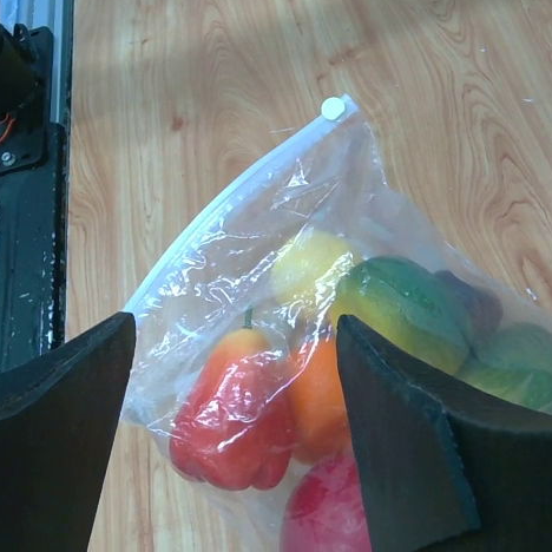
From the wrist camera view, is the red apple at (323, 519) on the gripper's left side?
no
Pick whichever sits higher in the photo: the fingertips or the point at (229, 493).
the fingertips
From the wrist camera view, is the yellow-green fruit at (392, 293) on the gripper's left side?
no
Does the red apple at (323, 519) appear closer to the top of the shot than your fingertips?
no
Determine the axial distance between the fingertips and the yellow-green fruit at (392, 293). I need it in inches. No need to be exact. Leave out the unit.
2
